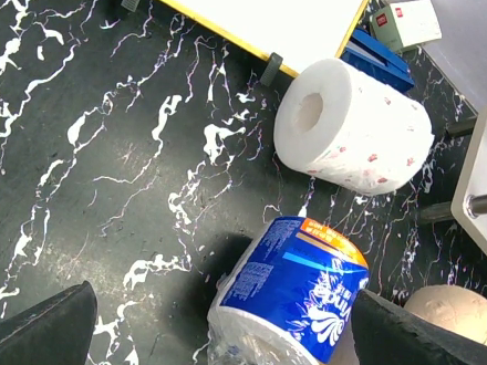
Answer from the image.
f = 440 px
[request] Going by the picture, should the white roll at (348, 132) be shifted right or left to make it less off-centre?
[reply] Left
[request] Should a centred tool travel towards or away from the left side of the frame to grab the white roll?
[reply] Away from
